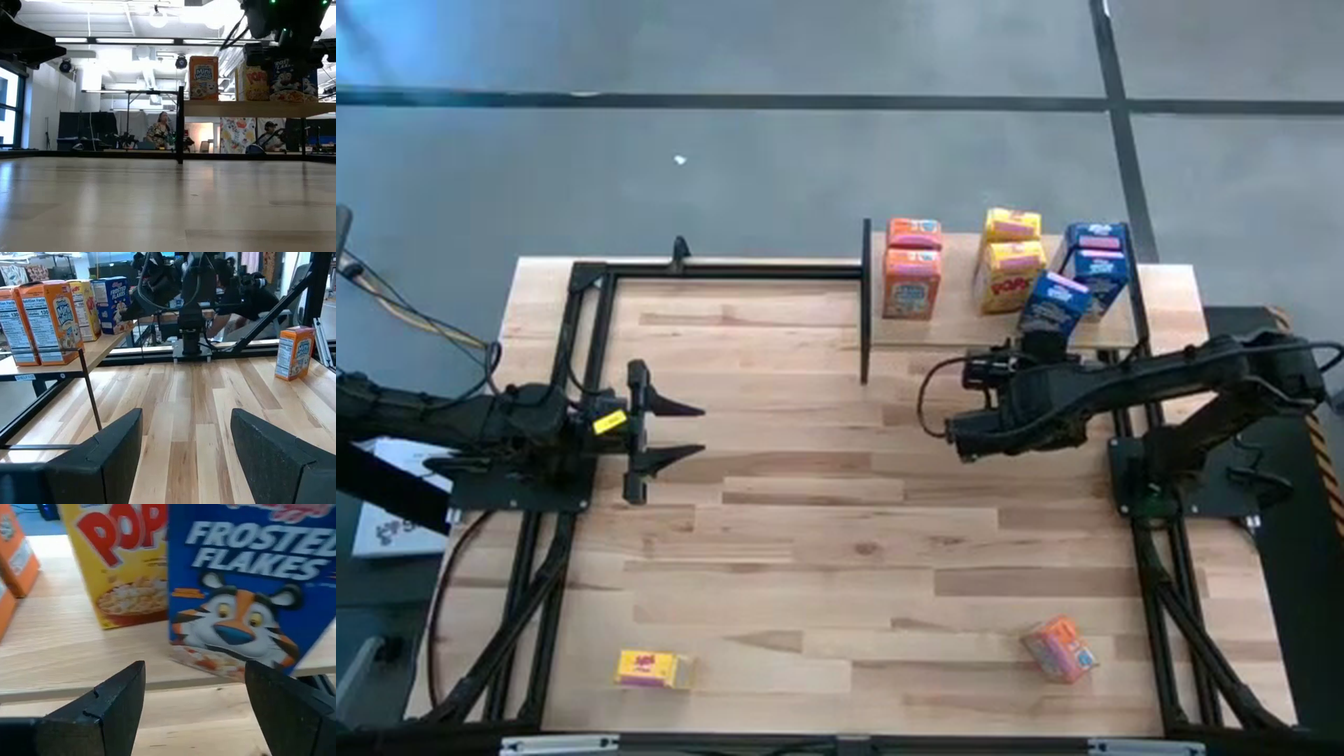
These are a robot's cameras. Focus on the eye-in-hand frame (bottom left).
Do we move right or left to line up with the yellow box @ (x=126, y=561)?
Should be left.

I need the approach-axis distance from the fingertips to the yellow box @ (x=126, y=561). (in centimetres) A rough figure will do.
Approximately 4 centimetres.

